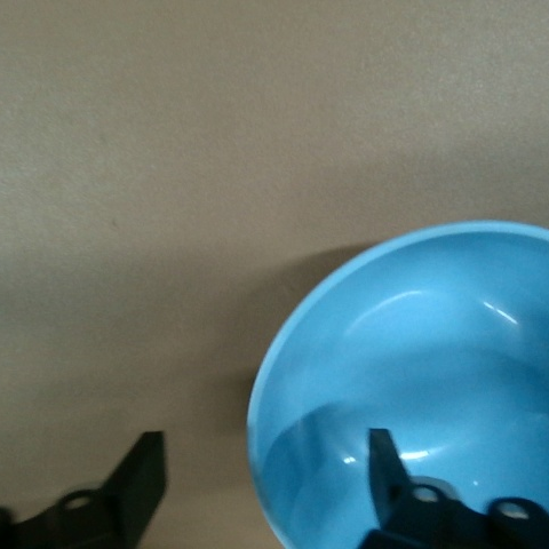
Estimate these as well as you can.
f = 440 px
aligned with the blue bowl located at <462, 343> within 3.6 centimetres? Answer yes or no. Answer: No.
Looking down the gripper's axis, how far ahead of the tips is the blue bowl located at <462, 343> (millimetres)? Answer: 20
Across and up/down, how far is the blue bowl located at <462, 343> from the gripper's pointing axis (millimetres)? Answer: right by 79, up by 34
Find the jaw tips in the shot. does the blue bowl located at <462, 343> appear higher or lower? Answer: Higher.
